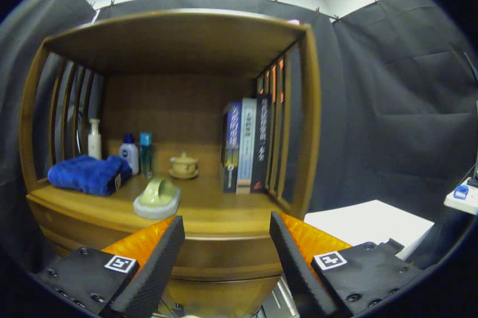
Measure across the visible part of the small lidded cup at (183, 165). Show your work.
Real size ≈ 8.5 cm
Edges: (170, 165), (198, 165)
Size in the image = 198 - 170 = 28 px
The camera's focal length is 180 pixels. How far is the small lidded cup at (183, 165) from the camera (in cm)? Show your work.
Depth = focal length * real size / size in the image = 180 * 8.5 / 28 = 54.6 cm
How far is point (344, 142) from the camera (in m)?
0.99
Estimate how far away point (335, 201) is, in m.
1.01
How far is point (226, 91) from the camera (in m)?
0.60
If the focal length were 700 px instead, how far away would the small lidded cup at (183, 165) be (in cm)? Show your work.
Depth = focal length * real size / size in the image = 700 * 8.5 / 28 = 212.5 cm
